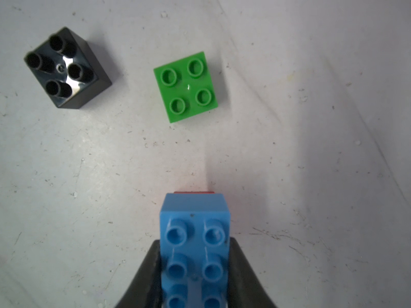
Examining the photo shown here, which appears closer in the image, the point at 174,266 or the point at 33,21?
the point at 174,266

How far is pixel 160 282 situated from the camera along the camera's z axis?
0.078 m

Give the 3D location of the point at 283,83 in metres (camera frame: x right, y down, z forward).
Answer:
(0.055, -0.047, 0.128)

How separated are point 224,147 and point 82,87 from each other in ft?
0.327

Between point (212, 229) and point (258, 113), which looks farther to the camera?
point (258, 113)

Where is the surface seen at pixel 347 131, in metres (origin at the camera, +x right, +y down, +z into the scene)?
(0.107, -0.016, 0.140)

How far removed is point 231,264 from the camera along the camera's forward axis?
3.05 inches

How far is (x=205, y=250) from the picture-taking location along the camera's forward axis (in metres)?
0.076

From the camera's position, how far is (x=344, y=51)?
0.420 feet

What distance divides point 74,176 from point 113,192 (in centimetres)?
3.1

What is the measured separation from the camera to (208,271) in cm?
7.6

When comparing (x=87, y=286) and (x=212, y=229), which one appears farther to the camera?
(x=87, y=286)

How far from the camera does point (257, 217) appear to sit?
146mm

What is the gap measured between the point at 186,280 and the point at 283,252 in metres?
0.112

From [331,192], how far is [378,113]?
65 millimetres

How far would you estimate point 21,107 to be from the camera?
0.369ft

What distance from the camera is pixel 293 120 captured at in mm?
134

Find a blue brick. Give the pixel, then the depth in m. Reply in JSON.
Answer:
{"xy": [195, 240], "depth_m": 0.075}
